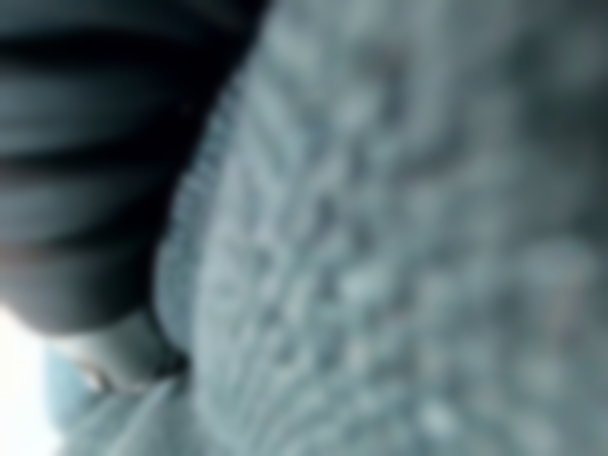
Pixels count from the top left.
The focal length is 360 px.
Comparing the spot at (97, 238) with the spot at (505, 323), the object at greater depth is the spot at (97, 238).
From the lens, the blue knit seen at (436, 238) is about 0.036 meters away.
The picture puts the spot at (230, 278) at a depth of 0.051 meters.
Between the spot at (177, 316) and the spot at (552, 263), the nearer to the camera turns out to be the spot at (552, 263).
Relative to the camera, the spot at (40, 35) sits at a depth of 0.038 meters.
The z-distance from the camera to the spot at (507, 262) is 0.034 meters.
